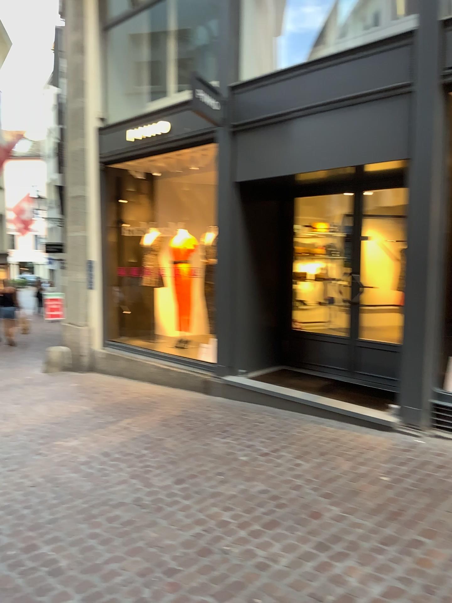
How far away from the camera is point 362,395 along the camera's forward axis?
478 centimetres

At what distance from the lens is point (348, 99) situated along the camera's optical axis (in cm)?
448

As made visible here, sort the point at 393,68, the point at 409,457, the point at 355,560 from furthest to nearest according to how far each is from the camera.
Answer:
the point at 393,68 > the point at 409,457 > the point at 355,560

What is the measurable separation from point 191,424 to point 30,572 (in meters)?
2.33

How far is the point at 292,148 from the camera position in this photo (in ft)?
16.3

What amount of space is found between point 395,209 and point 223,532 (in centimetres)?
286

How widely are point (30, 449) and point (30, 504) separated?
1051 millimetres

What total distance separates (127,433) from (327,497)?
2049mm

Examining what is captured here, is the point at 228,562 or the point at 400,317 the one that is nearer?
the point at 228,562

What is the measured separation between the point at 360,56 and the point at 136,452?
3.84 metres

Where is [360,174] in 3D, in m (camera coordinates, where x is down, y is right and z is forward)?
(-1.08, 1.21, 4.48)

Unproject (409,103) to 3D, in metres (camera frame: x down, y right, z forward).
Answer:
(-1.55, 1.49, 4.05)

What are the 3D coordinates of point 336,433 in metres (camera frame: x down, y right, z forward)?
(1.16, 0.93, 4.20)

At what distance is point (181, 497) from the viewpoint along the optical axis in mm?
3166

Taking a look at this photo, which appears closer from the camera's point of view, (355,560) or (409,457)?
(355,560)

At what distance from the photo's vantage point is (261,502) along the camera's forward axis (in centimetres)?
305

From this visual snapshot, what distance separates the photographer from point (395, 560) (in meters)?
2.36

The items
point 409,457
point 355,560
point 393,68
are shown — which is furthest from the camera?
point 393,68

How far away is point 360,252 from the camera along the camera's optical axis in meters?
4.53

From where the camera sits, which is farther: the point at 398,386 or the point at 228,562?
the point at 398,386

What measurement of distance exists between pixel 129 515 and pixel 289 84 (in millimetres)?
4061

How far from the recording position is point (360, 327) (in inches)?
182

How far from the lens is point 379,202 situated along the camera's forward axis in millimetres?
4332
